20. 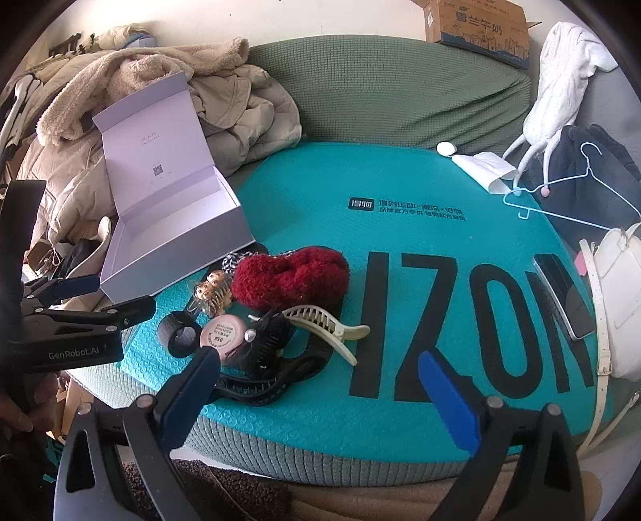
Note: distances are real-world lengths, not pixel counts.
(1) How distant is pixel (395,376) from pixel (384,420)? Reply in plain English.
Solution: Around 4.0 centimeters, point to point.
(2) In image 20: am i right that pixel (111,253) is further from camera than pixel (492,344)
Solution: yes
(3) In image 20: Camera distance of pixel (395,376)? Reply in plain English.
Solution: Roughly 19.3 centimeters from the viewpoint.
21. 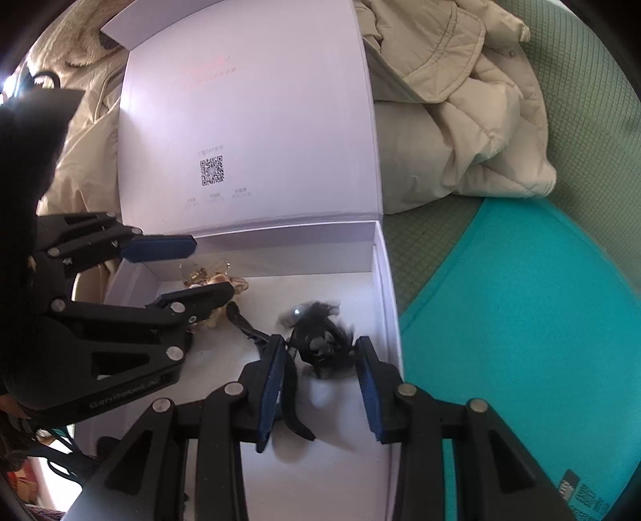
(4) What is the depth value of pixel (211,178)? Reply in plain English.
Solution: 15.4 centimeters or so.
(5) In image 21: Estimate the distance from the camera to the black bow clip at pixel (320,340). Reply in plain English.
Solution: It's 11.7 centimeters away.
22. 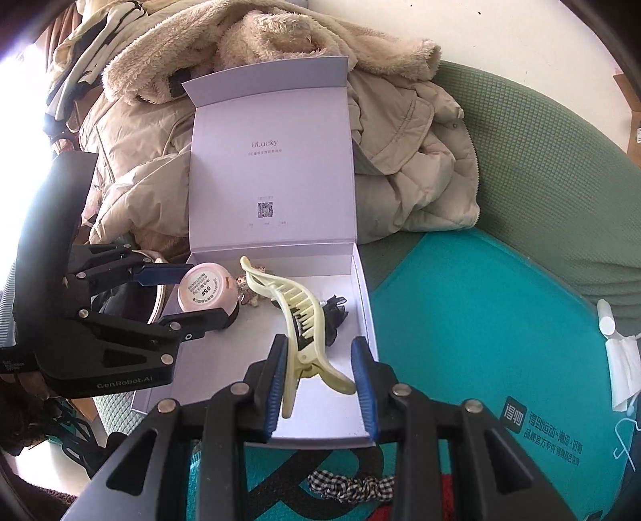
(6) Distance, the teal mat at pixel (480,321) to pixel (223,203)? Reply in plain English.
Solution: roughly 37.7 centimeters
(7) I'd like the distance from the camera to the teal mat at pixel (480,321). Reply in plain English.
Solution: Estimated at 27.6 centimeters.
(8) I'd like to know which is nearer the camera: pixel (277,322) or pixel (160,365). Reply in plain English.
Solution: Looks like pixel (160,365).
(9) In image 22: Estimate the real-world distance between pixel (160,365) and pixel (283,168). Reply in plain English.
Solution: Around 26.2 centimeters.
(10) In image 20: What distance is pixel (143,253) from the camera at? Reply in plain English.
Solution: Around 34.8 centimeters.
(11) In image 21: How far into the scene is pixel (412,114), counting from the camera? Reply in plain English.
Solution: About 17.4 centimeters.
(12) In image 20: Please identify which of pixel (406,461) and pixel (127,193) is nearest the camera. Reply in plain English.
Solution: Going with pixel (406,461).
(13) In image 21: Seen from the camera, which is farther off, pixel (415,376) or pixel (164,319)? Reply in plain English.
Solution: Pixel (415,376) is the more distant one.
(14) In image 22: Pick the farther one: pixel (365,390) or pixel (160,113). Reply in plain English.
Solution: That's pixel (160,113).
